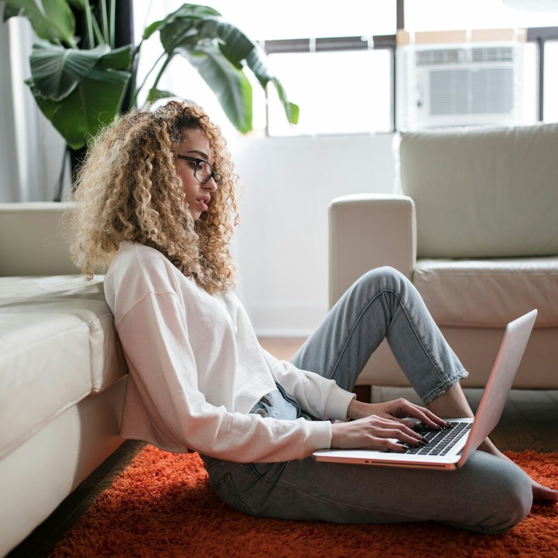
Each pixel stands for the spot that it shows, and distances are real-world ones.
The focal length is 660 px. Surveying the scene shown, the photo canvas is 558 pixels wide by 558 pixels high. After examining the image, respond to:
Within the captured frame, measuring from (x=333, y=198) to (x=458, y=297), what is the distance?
1740 mm

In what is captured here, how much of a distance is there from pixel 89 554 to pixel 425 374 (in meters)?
0.68

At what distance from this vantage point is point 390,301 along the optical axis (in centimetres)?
132

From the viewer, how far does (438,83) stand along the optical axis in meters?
3.31

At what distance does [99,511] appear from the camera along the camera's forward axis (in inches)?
48.8

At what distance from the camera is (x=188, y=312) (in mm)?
1072

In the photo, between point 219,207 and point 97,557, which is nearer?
point 97,557

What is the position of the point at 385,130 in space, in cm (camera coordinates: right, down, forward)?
(56, -78, 344)

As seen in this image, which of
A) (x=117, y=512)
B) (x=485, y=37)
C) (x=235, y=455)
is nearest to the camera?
(x=235, y=455)

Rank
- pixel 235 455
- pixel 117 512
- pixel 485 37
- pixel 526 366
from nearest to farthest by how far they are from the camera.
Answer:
pixel 235 455 < pixel 117 512 < pixel 526 366 < pixel 485 37

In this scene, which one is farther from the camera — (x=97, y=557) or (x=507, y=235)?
(x=507, y=235)

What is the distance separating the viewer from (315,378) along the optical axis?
1.29m

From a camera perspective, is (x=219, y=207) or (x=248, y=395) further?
(x=219, y=207)

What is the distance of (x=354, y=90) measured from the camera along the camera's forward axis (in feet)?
11.1

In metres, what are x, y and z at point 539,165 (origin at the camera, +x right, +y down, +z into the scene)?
(0.90, -0.39, 2.26)

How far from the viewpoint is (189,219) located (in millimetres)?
1160

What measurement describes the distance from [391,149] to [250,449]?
2.56m

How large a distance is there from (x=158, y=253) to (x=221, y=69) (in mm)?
1906

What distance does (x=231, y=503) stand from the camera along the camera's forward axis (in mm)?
1173

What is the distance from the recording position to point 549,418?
1884 millimetres

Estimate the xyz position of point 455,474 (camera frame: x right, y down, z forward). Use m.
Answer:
(0.28, 0.31, 1.03)

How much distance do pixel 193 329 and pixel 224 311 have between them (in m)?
0.07

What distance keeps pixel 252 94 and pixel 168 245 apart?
202cm
